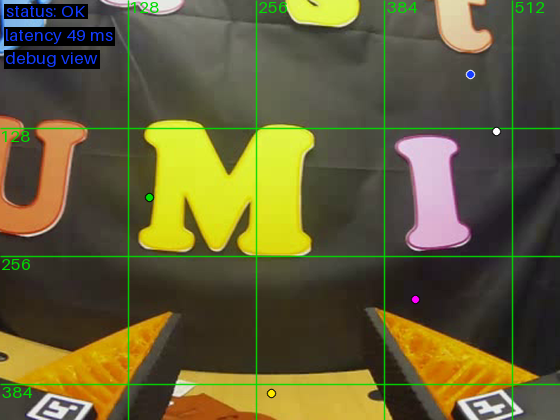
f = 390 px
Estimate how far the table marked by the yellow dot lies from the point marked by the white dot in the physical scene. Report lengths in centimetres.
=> 90.3 centimetres
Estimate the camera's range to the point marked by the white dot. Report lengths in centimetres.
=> 86.6 centimetres
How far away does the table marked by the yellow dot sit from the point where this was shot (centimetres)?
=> 72.7 centimetres
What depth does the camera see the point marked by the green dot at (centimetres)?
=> 76.8 centimetres
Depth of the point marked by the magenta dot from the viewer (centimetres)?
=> 83.3 centimetres
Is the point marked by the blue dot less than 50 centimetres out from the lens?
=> No
